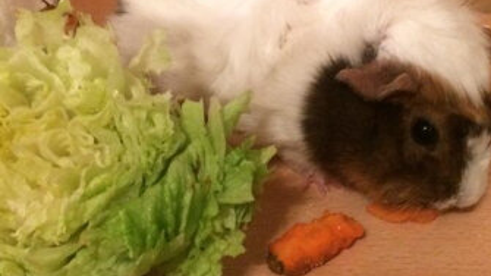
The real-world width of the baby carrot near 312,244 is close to 23mm.
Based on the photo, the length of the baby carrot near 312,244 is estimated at 50mm.
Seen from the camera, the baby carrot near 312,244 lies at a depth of 553mm.
